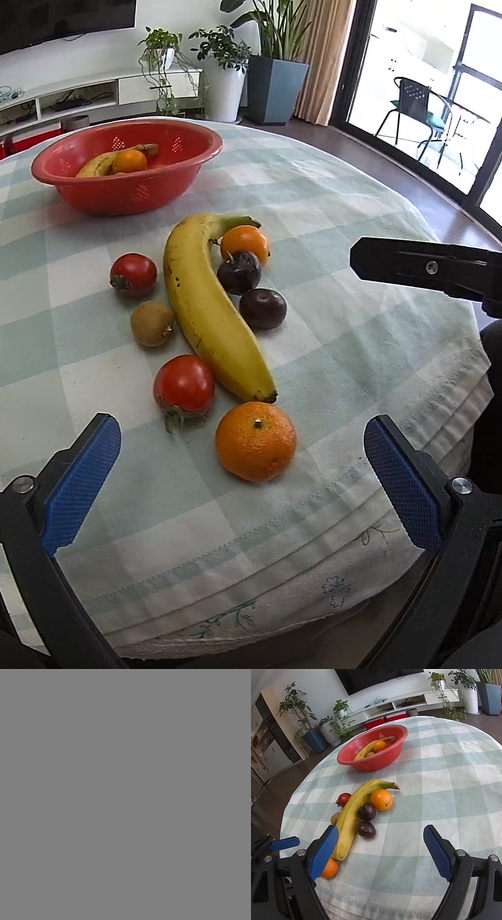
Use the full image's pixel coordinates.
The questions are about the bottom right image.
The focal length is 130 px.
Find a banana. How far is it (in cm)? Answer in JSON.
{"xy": [352, 814], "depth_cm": 20.4}
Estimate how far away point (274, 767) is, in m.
3.148
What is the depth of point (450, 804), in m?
0.178
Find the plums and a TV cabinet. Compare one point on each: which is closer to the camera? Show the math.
Plums: pixel (366, 829), depth ~ 18.3 cm
TV cabinet: pixel (411, 702), depth ~ 166.4 cm
Compare the depths: 18.3 < 166.4
Answer: plums
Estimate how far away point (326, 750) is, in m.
2.341
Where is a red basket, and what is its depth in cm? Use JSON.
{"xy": [346, 751], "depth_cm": 35.4}
